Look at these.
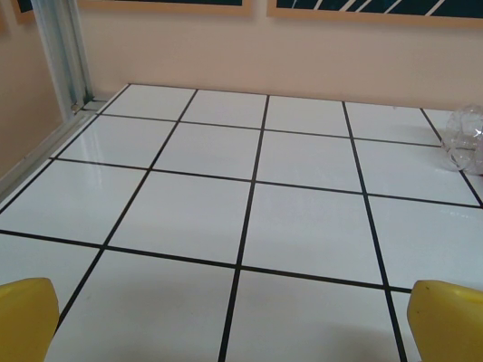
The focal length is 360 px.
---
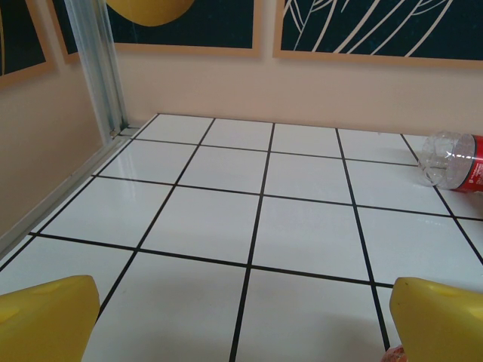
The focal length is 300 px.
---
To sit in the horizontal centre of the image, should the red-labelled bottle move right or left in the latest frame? left
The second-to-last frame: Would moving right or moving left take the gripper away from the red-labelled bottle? left
